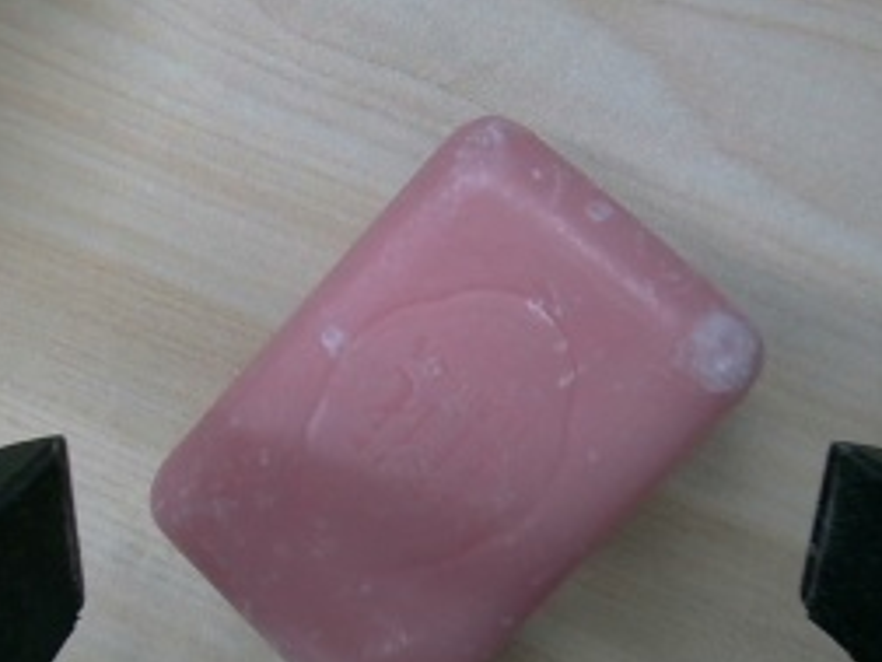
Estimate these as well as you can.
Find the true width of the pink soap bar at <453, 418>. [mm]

Approx. 51 mm.

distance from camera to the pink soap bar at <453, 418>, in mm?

Approx. 101 mm.

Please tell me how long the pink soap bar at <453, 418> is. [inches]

Approx. 2.9 in.

